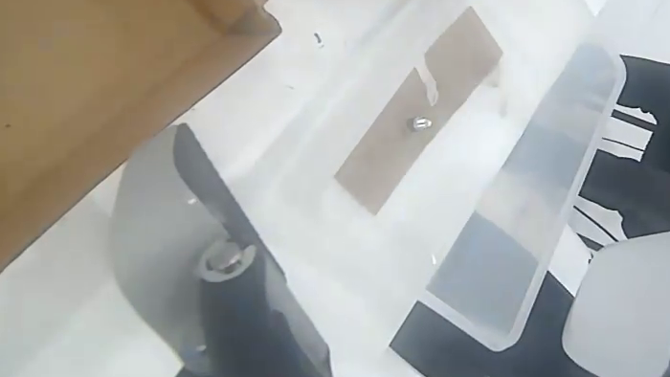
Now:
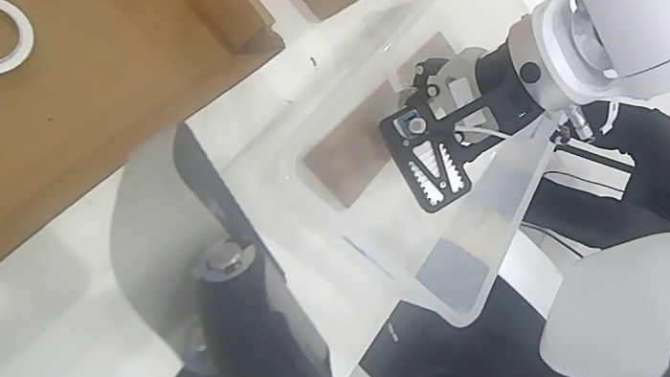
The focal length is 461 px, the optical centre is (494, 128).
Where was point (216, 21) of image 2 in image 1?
out of view
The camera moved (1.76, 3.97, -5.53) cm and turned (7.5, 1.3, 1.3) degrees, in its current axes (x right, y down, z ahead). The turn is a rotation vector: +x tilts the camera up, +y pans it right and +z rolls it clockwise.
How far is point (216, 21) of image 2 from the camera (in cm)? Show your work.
Match in image 1: out of view, so can't triangulate
Depth: about 34.3 cm
